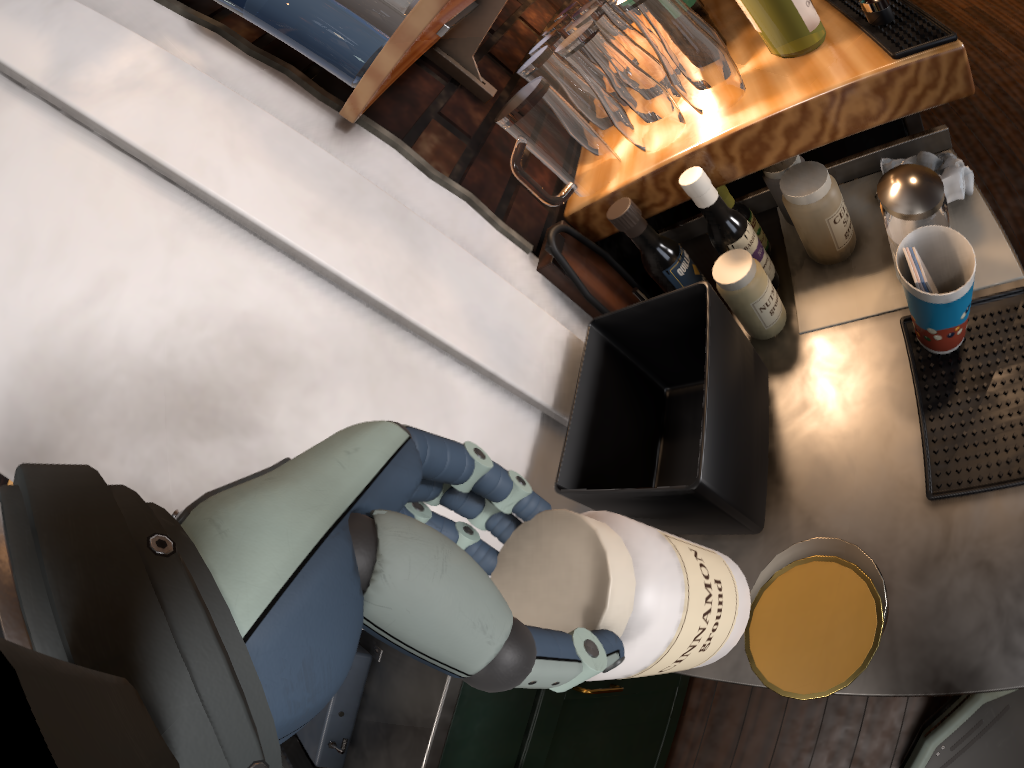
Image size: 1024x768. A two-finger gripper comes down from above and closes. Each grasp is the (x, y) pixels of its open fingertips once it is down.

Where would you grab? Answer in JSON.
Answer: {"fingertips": [[782, 215], [846, 187]]}

